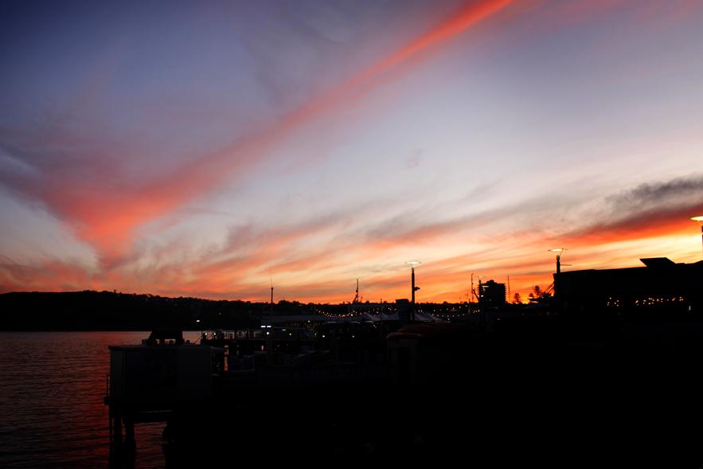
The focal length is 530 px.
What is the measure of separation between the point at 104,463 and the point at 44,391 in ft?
136

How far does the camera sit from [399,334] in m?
28.6

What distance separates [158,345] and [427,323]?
14.9 m

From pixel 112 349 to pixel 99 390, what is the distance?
1714 inches

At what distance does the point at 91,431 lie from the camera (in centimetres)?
3848

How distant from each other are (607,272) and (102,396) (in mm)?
54238

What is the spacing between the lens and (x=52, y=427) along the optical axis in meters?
39.9

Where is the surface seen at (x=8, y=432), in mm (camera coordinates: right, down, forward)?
(-25061, 14565, 38153)

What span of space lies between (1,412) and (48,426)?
33.5 ft

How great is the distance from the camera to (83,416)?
1775 inches

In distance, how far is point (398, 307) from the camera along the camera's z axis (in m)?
38.7

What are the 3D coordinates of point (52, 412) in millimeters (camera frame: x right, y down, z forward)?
(-26731, 16075, 46837)

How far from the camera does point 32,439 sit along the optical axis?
35932 mm

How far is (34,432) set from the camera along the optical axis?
38.1 metres

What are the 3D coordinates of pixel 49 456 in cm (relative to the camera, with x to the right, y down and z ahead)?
(-1770, 1311, 3065)

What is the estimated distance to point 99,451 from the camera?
31576mm

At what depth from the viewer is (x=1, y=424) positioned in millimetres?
41623
